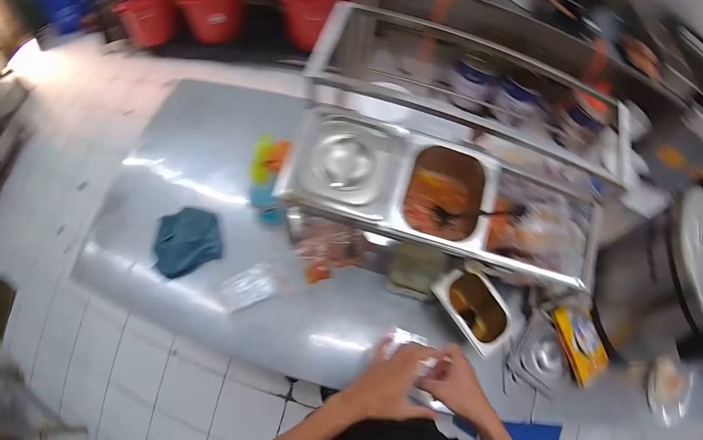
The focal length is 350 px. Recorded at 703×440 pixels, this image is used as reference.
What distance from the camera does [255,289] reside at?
0.71m

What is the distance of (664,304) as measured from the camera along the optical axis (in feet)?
2.17

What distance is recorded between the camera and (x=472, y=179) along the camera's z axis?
667mm

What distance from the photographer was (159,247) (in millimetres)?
723

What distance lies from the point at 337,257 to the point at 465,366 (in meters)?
0.38

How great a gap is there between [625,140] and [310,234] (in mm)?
682

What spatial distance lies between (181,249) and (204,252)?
0.06 metres

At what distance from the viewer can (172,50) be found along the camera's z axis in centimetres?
207.0

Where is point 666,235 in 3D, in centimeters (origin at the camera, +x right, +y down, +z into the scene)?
(63.2, 2.7, 49.1)

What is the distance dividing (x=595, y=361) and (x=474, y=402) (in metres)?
0.46

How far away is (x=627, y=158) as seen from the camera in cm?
51.4

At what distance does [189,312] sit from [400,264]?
0.50 meters

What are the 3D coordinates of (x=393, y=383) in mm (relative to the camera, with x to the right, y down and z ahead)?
(60, 244, 480)

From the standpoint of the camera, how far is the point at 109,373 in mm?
1277

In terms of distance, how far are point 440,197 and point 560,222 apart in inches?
12.97

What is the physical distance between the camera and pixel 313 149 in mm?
575

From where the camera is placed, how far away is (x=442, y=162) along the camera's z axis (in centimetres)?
68.5

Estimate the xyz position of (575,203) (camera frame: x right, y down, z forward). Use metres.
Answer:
(0.566, -0.045, 0.757)
